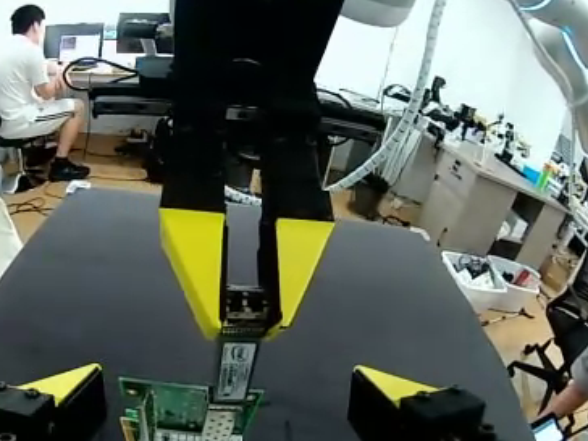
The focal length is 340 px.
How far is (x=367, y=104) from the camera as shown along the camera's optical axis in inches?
94.59

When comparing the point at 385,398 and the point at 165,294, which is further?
the point at 165,294

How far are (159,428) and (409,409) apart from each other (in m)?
0.137

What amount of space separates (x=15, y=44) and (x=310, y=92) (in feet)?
6.888

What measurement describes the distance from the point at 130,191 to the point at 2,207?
2.631 ft

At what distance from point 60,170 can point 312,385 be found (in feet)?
7.730

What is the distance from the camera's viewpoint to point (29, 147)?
6.445ft

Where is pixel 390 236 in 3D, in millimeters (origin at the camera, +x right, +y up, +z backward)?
(182, -28, -625)

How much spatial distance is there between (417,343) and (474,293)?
1512 mm

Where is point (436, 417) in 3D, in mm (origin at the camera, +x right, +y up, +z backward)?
(37, -45, -67)

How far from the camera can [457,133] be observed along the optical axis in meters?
1.941

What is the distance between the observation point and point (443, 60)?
2.560 meters

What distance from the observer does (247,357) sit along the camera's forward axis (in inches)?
4.68

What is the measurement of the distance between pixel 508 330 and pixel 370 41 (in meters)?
2.348

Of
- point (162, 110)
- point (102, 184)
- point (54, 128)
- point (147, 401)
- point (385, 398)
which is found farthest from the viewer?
point (102, 184)

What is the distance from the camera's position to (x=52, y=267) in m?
0.343

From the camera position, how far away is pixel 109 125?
2586 millimetres

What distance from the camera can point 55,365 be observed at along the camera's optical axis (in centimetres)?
24.1

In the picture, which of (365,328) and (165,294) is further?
(365,328)

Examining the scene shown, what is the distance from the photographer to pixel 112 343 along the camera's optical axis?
287 millimetres

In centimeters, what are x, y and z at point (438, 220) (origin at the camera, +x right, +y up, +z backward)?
(88.4, 1.3, -193.8)

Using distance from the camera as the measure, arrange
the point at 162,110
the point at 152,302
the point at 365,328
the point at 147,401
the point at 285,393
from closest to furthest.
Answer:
1. the point at 147,401
2. the point at 162,110
3. the point at 285,393
4. the point at 152,302
5. the point at 365,328

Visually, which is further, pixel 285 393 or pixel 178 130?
pixel 285 393
